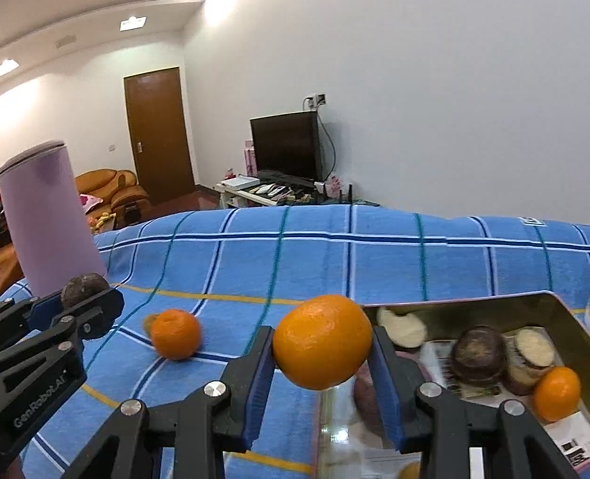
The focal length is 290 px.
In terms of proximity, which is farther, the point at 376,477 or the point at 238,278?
the point at 238,278

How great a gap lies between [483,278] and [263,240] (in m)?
0.246

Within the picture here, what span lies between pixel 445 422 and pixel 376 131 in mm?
1570

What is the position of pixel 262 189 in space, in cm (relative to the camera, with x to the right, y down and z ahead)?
(-24.0, -37.4, 211.1)

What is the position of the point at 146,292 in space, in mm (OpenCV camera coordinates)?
(-192, 64, 331)

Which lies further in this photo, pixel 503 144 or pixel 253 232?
pixel 503 144

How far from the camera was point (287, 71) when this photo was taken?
1868mm

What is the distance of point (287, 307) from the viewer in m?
0.274

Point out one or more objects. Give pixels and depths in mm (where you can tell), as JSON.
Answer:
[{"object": "small orange", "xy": [556, 392]}, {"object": "small brown fruit", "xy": [148, 322]}, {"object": "dark round fruit", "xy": [479, 355], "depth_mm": 155}]

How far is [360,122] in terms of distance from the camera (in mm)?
1502

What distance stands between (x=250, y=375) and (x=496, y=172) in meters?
1.270

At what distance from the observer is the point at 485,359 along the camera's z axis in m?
0.151

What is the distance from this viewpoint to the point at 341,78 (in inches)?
59.04

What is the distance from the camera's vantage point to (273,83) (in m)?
2.052

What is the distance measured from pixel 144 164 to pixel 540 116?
14.843 feet

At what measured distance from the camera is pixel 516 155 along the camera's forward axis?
2.833 ft

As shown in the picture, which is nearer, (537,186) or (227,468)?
(227,468)

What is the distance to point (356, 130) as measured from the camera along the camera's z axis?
61.16 inches
